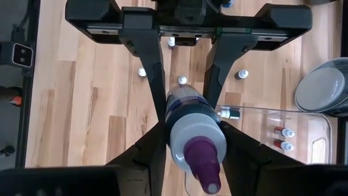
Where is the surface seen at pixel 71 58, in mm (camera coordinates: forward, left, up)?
(415, 250, 94)

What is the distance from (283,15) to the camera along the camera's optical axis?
0.421 ft

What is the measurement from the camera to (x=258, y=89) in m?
0.421

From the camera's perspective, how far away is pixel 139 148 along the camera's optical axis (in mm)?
71

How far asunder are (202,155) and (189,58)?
363 millimetres

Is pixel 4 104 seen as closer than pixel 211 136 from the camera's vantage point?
No

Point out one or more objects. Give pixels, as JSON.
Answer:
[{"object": "clear plastic tray", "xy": [304, 122]}]

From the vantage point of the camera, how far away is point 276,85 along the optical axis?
421 mm

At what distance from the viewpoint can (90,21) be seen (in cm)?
13.2

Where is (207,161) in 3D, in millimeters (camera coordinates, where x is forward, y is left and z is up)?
(75, -12, -26)

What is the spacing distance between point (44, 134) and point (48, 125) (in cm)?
2.3

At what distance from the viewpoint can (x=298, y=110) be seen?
0.420 metres

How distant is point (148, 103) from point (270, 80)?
295 millimetres

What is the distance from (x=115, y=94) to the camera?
1.376ft

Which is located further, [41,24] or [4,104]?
[4,104]

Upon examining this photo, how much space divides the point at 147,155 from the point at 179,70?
14.36 inches

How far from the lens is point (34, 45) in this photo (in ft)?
1.341

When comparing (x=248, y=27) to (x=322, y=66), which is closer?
(x=248, y=27)
